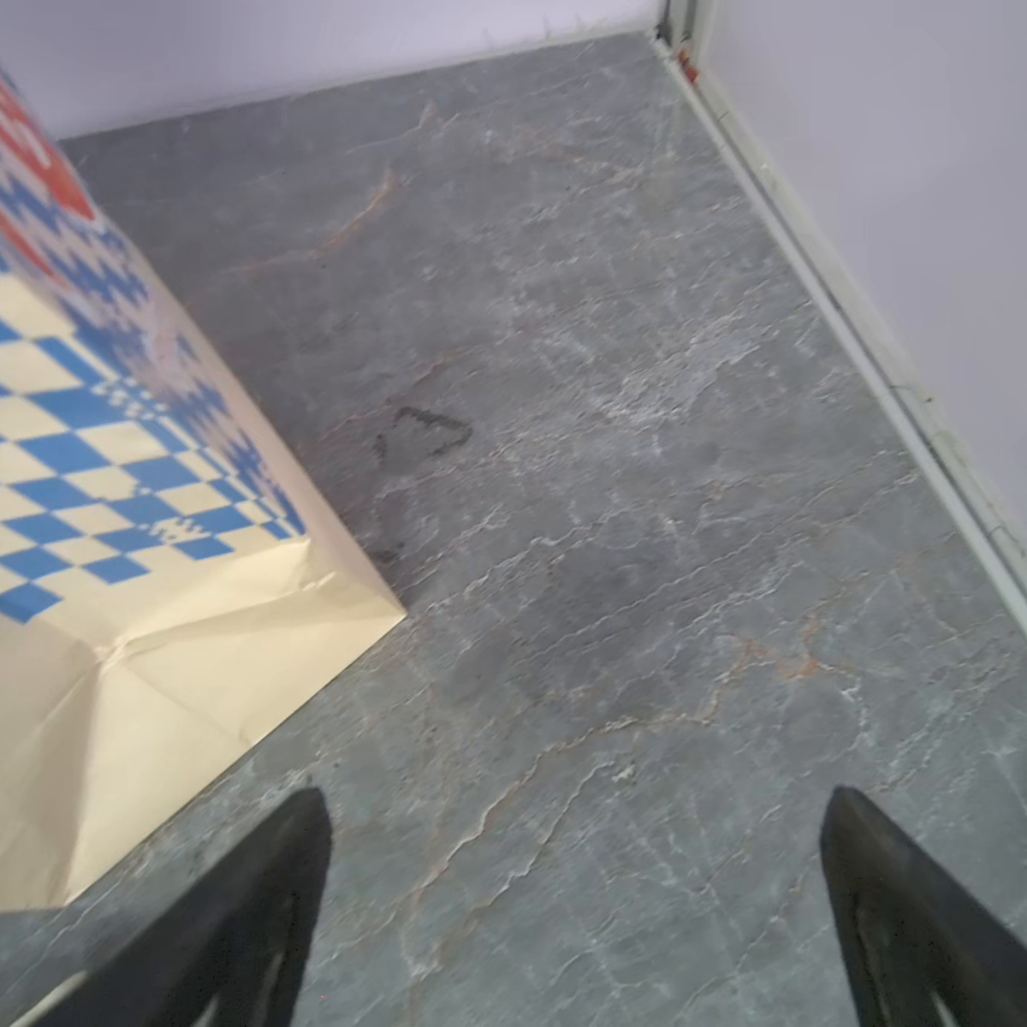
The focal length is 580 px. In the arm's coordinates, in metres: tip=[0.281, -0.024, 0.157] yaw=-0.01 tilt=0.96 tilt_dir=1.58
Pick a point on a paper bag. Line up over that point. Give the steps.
Paper bag: pixel (60, 583)
Spot straight below the gripper: (575, 822)
Offset right in the image ≈ -0.136 m
Offset up in the image ≈ 0.053 m
Image right, in the arm's axes = (cos(yaw), sin(yaw)) = (cos(-0.01), sin(-0.01)) = (1.000, -0.010)
Image up, in the arm's axes = (-sin(yaw), cos(yaw)) = (0.010, 1.000)
Move = offset right × image right + offset up × image up = -0.136 × (1.000, -0.010) + 0.053 × (0.010, 1.000) = (-0.135, 0.054) m
Target = tip + move = (0.281, -0.024) + (-0.135, 0.054) = (0.146, 0.030) m
Distance to move = √((-0.135)² + 0.054²) = 0.145 m
Lined up already (within 0.02 m)? 0.145 ≥ 0.02, so no
